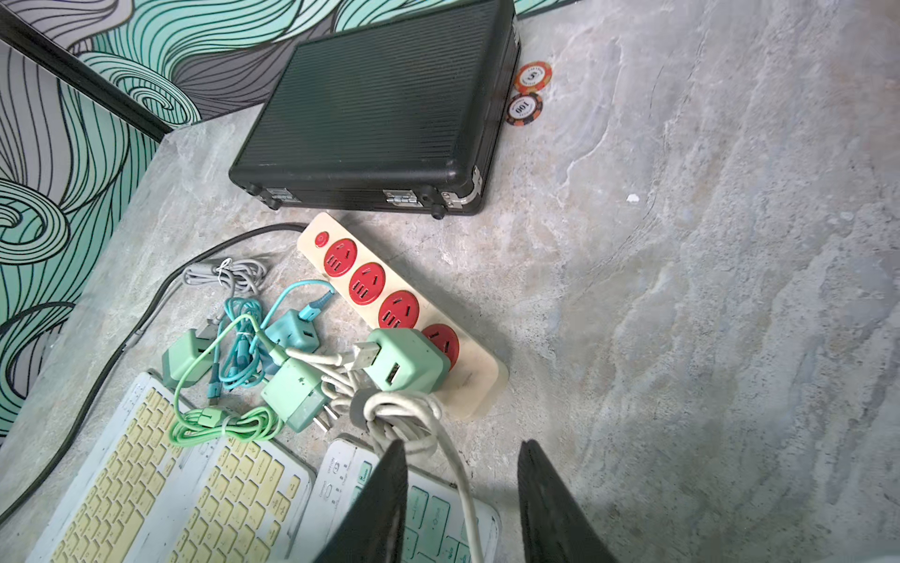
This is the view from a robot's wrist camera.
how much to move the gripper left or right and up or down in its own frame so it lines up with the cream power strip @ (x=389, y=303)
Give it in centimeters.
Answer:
5.8 left, 4.6 down
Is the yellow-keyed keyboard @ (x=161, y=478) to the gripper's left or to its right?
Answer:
left
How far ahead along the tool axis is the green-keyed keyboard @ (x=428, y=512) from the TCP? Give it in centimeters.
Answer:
6.6
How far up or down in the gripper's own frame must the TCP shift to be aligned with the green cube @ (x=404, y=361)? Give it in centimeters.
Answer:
3.3 down
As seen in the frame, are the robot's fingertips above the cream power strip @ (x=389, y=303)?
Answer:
No
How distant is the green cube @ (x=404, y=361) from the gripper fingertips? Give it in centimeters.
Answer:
9.2
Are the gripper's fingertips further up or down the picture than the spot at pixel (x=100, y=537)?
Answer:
Up
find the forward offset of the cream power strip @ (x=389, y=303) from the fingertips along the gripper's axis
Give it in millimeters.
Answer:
163
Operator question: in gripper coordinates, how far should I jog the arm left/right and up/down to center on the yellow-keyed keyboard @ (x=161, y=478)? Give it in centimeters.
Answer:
29.6 left, 21.7 down
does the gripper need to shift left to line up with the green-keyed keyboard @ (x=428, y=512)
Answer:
Yes
